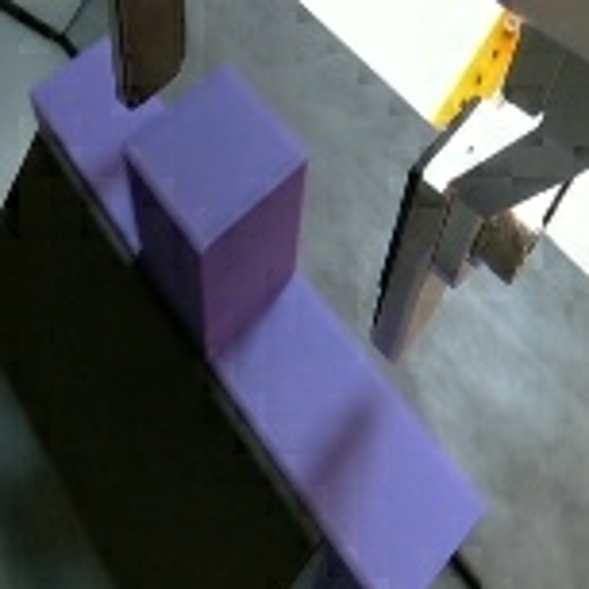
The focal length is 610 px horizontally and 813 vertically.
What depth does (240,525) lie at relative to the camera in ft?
0.45

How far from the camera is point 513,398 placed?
1.276 feet

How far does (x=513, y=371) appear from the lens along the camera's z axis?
0.40 metres

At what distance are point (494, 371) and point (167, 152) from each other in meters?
0.31

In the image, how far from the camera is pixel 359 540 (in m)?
0.13

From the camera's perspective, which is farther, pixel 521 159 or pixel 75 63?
pixel 75 63

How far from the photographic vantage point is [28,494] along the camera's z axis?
0.489 feet

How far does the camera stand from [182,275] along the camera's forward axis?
135mm

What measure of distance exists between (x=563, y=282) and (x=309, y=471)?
0.35 metres

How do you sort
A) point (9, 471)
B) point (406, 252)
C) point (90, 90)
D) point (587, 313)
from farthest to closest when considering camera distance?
point (587, 313)
point (90, 90)
point (9, 471)
point (406, 252)

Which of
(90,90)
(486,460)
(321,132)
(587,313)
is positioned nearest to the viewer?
(90,90)

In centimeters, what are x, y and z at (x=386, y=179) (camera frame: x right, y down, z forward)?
(6.7, -6.4, 45.9)

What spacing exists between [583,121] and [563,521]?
0.998 feet

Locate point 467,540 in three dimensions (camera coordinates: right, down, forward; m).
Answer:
(0.095, 0.103, 0.346)

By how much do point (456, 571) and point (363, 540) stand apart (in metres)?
0.23

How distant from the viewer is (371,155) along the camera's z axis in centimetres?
46.6

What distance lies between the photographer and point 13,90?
13.40 inches

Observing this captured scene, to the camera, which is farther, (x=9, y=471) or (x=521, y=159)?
(x=9, y=471)

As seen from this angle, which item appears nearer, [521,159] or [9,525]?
[521,159]

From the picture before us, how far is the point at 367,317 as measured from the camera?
1.324ft

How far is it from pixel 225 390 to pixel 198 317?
16 mm

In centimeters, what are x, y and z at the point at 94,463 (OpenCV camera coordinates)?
(-5.4, 3.4, 15.7)

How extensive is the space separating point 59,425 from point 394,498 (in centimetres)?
9.2
